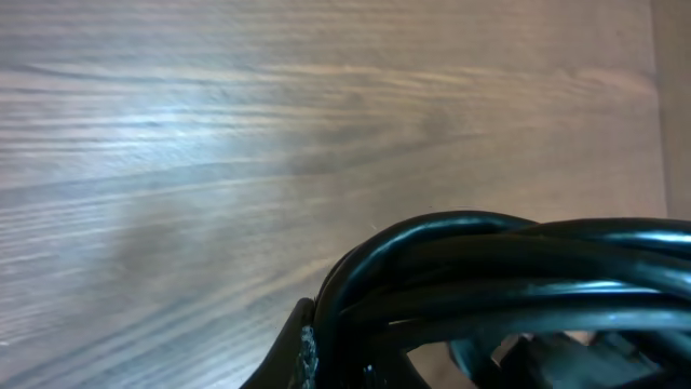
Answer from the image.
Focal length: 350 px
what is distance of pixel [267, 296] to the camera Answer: Estimated at 27.8 centimetres.
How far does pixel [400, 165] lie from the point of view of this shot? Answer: The depth is 34.1 centimetres.
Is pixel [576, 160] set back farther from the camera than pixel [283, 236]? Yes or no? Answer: Yes
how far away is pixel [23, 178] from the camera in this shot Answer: Close to 20.8 centimetres.
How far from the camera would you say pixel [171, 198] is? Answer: Looks like 24.6 centimetres.
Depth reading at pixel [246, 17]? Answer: Looks like 27.1 centimetres.
